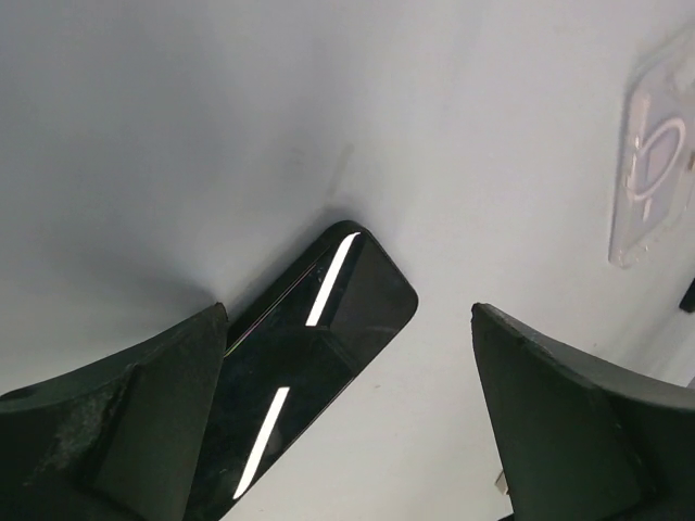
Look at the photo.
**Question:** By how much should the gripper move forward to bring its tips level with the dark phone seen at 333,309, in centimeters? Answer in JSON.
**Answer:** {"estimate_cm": 1.1}

